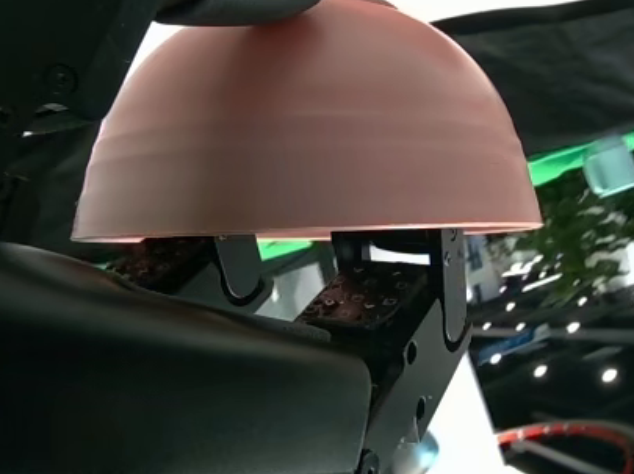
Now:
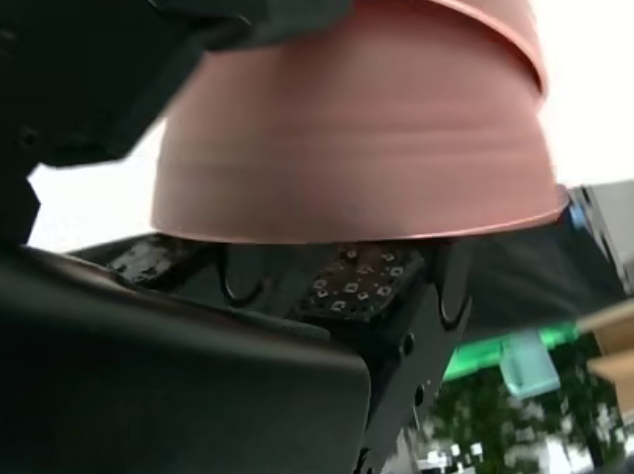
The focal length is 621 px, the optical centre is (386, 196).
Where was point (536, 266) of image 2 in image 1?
[618, 71]
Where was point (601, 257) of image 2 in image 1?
out of view
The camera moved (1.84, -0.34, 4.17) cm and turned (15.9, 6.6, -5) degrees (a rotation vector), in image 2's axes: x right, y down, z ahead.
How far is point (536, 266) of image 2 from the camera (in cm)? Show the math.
In image 1: (618, 71)
Lens distortion: small
Corrected for the turn = (618, 71) rotated by (-15.9, -6.6, 5) degrees = (539, 263)
Shift in x = 539 - 536 = 3 px, too small to triangulate
Estimated depth ≈ 107.0 cm
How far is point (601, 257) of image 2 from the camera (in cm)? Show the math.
In image 1: out of view, so can't triangulate
Estimated depth ≈ 115.0 cm
